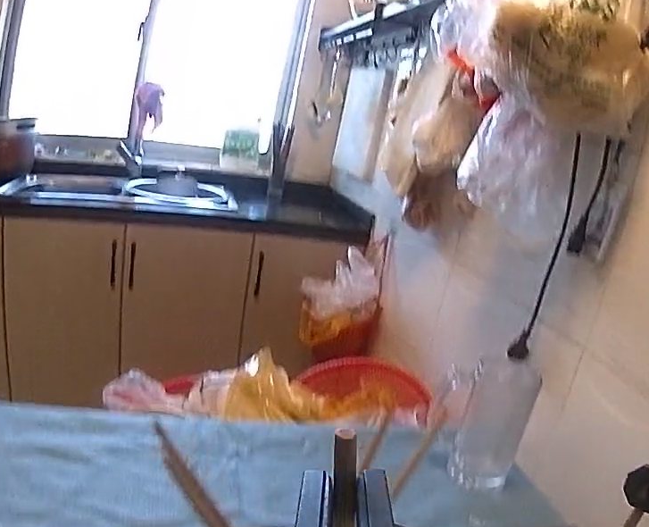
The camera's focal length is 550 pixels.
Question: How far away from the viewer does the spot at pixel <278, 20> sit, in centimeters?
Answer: Looks like 199.0cm.

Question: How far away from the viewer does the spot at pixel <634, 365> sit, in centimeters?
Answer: Looks like 63.3cm.

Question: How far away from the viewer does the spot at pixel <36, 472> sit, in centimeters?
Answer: Looks like 48.3cm.

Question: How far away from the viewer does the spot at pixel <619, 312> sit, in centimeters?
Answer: Looks like 67.3cm.

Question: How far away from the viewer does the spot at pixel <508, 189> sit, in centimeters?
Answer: Looks like 82.6cm.

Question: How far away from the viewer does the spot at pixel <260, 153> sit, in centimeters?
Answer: Looks like 206.4cm.

